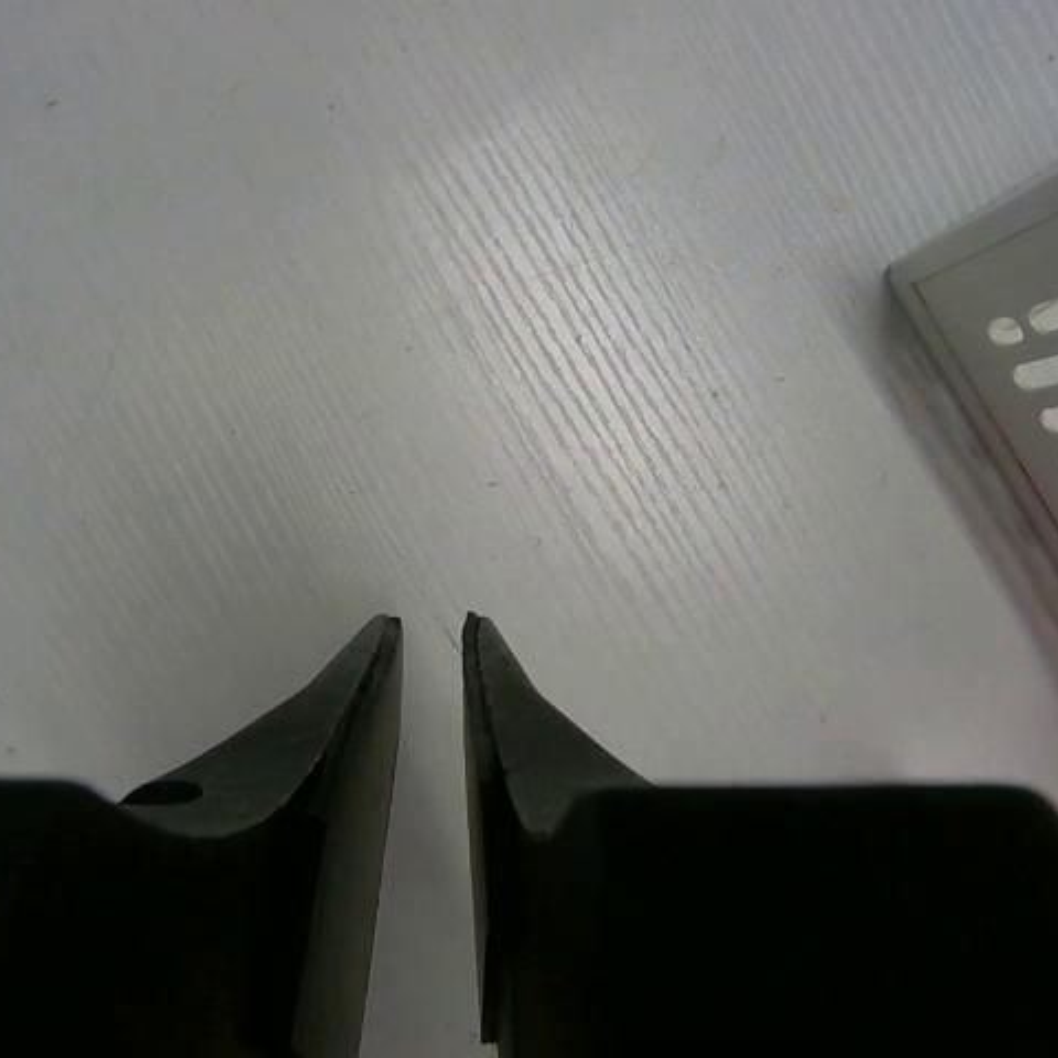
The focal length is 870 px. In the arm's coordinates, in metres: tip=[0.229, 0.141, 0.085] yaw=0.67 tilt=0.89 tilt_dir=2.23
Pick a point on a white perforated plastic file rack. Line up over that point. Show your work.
White perforated plastic file rack: at (1037, 303)
Where the gripper would land: (438, 607)
Offset right in the picture: about 0.129 m
Offset up in the picture: about 0.069 m
Picture right, in the arm's axes = (cos(yaw), sin(yaw)) = (cos(0.67), sin(0.67)) = (0.784, 0.621)
Picture up, in the arm's axes = (-sin(yaw), cos(yaw)) = (-0.621, 0.784)
Move = offset right * picture right + offset up * picture up = 0.129 * (0.784, 0.621) + 0.069 * (-0.621, 0.784) = (0.058, 0.134) m
Goal = tip + move = (0.229, 0.141) + (0.058, 0.134) = (0.287, 0.275) m
Distance to move = sqrt(0.058^2 + 0.134^2) = 0.146 m
Lined up already (within 0.02 m)? 0.146 >= 0.02, so no
